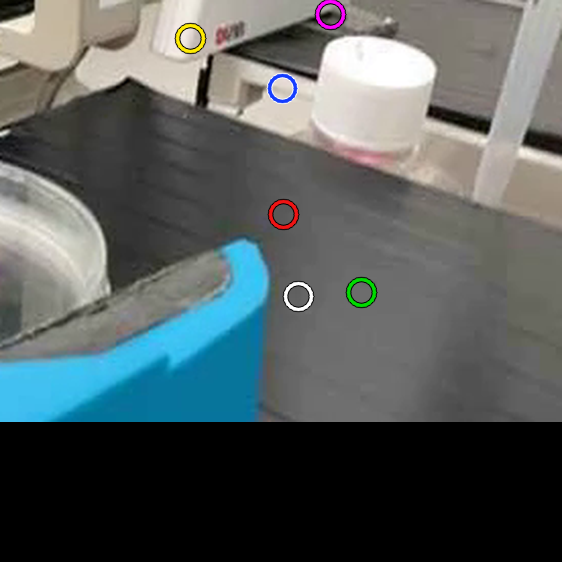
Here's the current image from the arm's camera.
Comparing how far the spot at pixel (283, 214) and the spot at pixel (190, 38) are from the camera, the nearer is the spot at pixel (283, 214).
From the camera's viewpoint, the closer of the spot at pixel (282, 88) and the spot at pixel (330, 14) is the spot at pixel (282, 88).
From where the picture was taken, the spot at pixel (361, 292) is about 22 centimeters away.
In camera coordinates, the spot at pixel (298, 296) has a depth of 22 centimeters.
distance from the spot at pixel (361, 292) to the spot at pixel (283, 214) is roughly 4 centimeters
